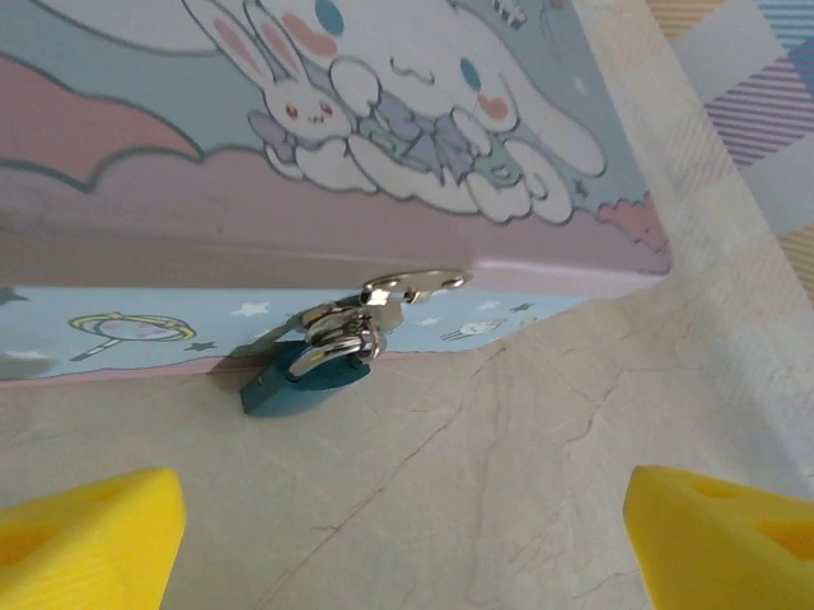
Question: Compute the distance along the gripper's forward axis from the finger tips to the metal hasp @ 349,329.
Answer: 2.1 cm

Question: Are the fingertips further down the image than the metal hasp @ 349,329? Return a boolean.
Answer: True

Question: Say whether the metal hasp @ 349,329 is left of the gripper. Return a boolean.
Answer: True

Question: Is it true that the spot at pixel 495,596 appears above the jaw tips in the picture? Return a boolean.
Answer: False

